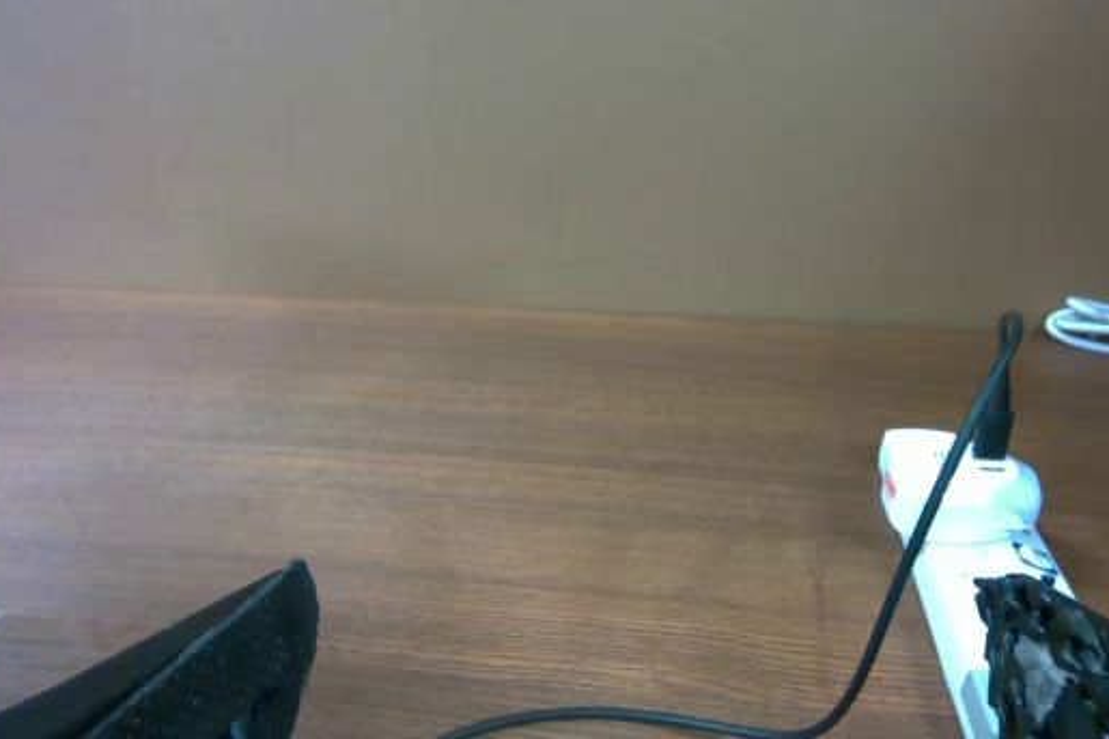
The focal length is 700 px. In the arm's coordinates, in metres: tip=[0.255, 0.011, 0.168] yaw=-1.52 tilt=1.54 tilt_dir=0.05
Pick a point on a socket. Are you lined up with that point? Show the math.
Socket: at (970, 528)
Going straight down, the gripper lands: below the image
Gap right in the image: about 0.152 m
Gap up in the image: about 0.187 m
Image right, in the arm's axes = (cos(yaw), sin(yaw)) = (cos(-1.52), sin(-1.52)) = (0.051, -0.999)
Image up, in the arm's axes = (-sin(yaw), cos(yaw)) = (0.999, 0.051)
Move = gap right * image right + gap up * image up = 0.152 * (0.051, -0.999) + 0.187 * (0.999, 0.051) = (0.195, -0.142) m
Goal = tip + move = (0.255, 0.011) + (0.195, -0.142) = (0.450, -0.131) m
Distance to move = sqrt(0.195^2 + (-0.142)^2) = 0.241 m
Lined up (within 0.02 m)? 0.241 >= 0.02, so no
